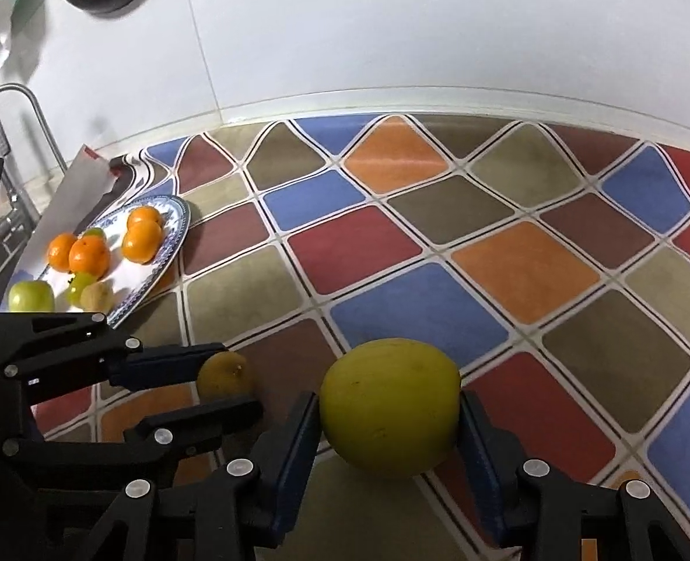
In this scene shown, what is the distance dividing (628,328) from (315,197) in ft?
0.775

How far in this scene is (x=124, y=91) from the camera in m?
0.360

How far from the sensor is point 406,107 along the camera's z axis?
282mm

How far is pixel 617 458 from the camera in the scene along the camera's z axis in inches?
4.02

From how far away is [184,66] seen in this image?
12.63 inches

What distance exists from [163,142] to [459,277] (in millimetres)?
383

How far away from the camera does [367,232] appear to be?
0.236m

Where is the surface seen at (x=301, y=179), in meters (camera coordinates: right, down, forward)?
(-0.039, -0.090, 0.309)

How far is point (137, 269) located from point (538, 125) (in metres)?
0.339

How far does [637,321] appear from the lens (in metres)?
0.144

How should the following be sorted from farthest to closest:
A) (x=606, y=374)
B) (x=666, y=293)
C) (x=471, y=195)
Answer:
1. (x=471, y=195)
2. (x=666, y=293)
3. (x=606, y=374)

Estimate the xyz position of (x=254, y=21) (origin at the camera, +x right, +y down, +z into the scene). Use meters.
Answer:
(-0.094, -0.247, 0.270)

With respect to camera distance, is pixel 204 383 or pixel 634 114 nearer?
pixel 204 383

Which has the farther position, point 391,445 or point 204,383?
point 204,383

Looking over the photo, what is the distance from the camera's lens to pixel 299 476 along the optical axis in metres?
0.086

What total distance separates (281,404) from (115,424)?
10.5 centimetres

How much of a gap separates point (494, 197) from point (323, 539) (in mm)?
238

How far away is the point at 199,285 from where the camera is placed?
0.755ft

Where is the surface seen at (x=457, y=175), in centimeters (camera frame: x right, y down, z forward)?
(8.9, -8.6, 27.1)

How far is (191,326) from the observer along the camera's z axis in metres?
0.204

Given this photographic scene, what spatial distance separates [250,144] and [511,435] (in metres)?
0.341

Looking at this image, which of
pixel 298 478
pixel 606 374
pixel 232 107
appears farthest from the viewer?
pixel 232 107
